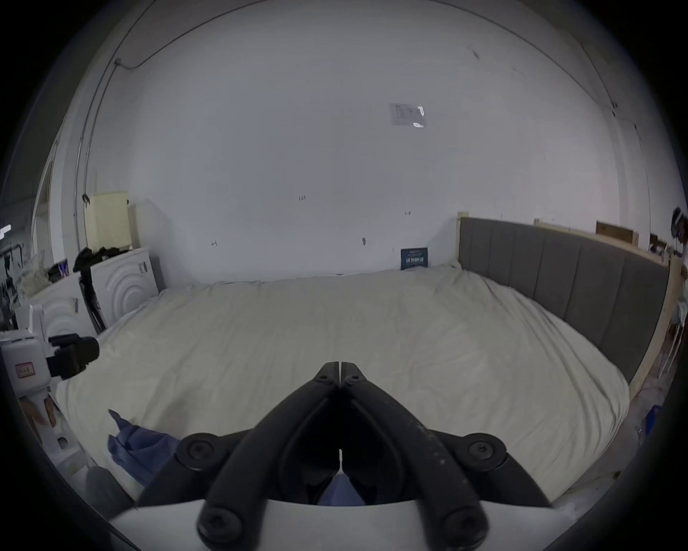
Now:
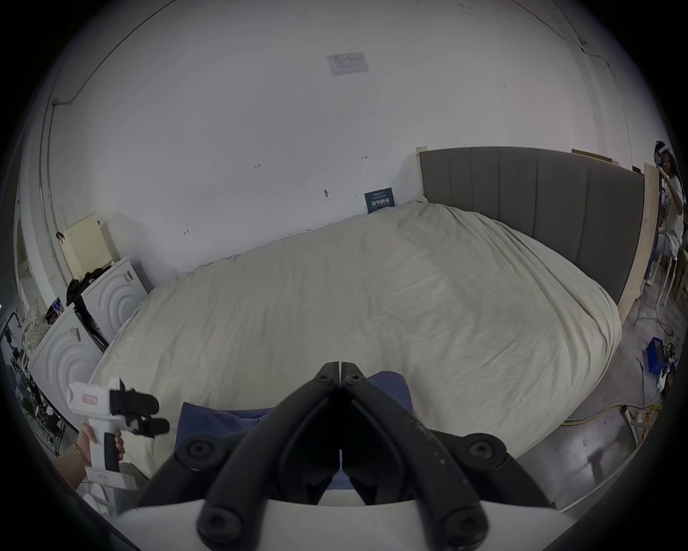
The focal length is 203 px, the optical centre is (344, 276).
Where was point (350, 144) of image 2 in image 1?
[397, 197]
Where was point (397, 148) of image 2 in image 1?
[439, 209]
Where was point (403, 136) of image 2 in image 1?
[447, 198]
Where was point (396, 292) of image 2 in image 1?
[437, 366]
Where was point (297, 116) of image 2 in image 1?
[351, 157]
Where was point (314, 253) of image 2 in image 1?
[348, 304]
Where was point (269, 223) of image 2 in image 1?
[301, 258]
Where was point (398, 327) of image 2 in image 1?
[440, 403]
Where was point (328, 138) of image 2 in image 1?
[377, 187]
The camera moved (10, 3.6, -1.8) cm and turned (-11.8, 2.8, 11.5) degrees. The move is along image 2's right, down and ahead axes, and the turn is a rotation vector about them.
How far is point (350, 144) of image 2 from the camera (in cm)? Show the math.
In image 1: (397, 197)
Lens distortion: too large to triangulate
Depth ≈ 101.2 cm
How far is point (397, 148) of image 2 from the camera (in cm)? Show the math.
In image 1: (439, 209)
Lens distortion: too large to triangulate
Depth ≈ 104.9 cm
